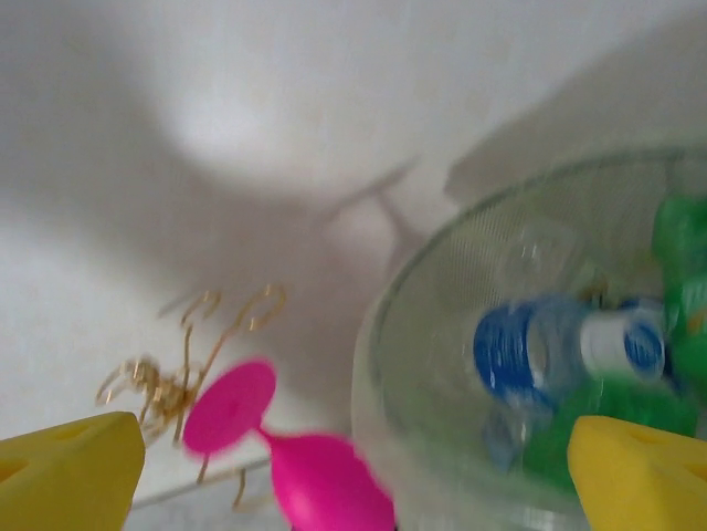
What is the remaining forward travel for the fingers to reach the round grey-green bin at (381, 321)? about 20.0 cm
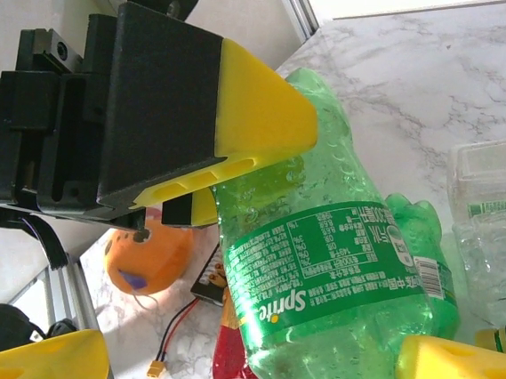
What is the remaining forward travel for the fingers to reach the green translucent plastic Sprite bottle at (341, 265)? about 1.2 cm
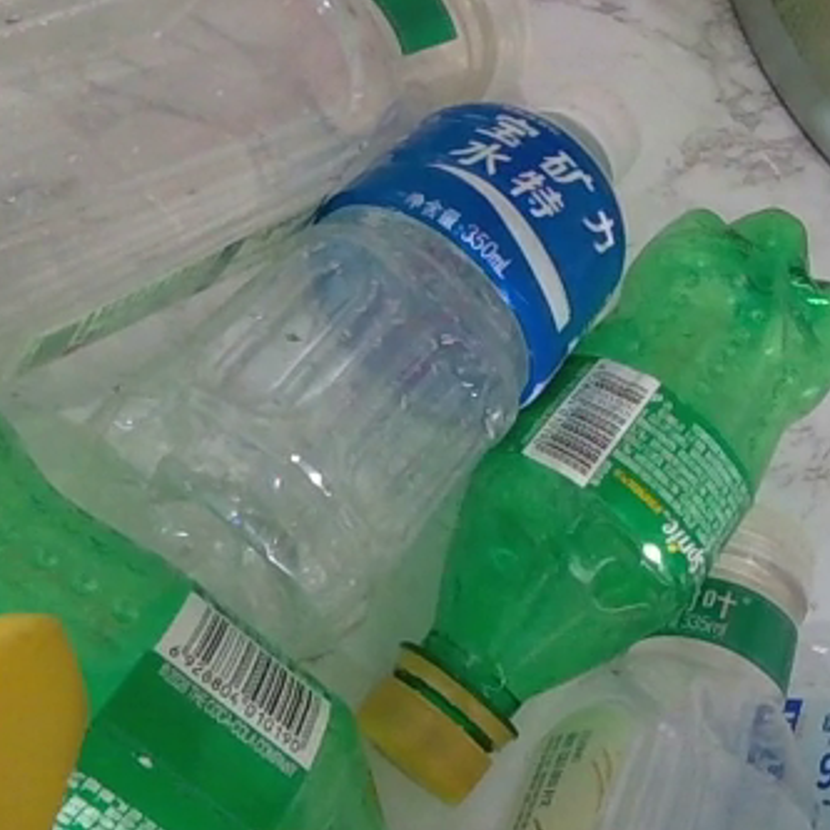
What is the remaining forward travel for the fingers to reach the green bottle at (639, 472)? about 10.6 cm
